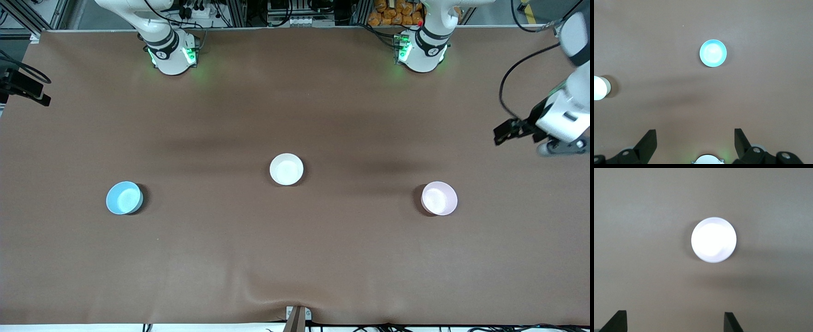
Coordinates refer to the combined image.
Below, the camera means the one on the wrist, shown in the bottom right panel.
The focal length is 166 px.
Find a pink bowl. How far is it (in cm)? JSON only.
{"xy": [713, 240], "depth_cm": 46.7}
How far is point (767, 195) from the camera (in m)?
0.452
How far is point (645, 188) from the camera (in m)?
0.469
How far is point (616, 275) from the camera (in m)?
0.509
